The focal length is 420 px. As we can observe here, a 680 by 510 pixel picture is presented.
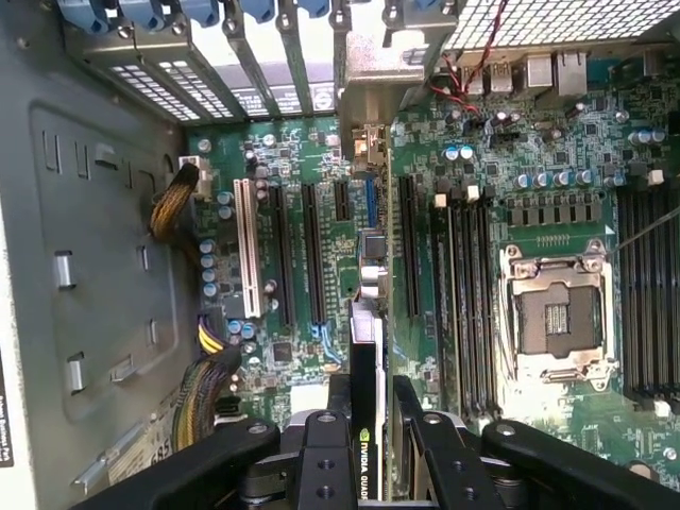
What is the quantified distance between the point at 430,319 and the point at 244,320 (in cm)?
12.0

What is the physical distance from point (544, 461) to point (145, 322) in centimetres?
18.3

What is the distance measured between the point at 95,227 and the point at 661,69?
0.314 metres

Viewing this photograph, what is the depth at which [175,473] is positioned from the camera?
87mm

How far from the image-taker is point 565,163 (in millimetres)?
268

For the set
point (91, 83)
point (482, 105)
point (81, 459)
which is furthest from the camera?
point (482, 105)

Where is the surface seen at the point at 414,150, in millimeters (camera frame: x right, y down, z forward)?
(47, -69, 266)

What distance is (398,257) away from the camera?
0.877 feet

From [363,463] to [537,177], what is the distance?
0.201 meters

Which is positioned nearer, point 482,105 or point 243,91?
point 243,91

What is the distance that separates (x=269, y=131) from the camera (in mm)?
265

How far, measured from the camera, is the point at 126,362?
0.615 ft

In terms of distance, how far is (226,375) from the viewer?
20.6cm

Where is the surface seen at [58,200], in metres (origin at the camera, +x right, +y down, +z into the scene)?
(-0.101, -0.021, 0.149)

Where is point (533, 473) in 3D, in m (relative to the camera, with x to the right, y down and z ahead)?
(0.045, 0.050, 0.097)

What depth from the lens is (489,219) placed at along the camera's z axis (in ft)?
0.884

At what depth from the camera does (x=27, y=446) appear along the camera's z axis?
5.10 inches

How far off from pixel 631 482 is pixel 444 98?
22.8 centimetres

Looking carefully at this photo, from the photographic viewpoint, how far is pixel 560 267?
0.888 ft

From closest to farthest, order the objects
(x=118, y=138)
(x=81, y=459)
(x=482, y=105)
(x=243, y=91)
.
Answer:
(x=81, y=459) < (x=118, y=138) < (x=243, y=91) < (x=482, y=105)

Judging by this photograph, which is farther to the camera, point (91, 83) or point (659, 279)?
point (659, 279)

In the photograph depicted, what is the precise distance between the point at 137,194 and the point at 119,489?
0.161 meters
